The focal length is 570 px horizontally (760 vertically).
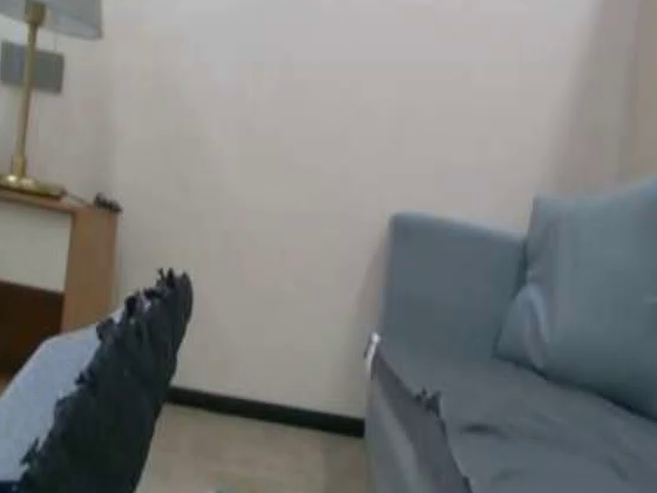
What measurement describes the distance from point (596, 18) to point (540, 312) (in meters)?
0.879

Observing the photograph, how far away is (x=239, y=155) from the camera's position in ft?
6.157

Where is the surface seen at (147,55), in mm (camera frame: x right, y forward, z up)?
(-556, 1869, 442)

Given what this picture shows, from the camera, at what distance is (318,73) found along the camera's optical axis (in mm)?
1883

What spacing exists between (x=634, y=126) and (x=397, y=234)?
33.68 inches

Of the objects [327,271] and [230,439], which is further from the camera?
[327,271]

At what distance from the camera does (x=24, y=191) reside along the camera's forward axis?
149.6 centimetres

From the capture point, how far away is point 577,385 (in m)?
1.340

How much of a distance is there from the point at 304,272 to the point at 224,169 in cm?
35.2

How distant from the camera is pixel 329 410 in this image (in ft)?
6.182

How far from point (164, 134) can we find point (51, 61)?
0.369 meters

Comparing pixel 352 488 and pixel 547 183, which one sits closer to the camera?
pixel 352 488

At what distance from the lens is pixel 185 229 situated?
1.869 m

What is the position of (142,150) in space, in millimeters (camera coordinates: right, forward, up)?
(-575, 1869, 221)

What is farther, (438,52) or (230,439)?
(438,52)

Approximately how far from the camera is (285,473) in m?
1.520

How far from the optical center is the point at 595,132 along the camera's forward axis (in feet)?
6.261

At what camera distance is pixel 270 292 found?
6.156ft

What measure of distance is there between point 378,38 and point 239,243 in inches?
26.39

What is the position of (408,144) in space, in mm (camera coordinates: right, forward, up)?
(270, 1891, 249)

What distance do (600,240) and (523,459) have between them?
0.810 meters
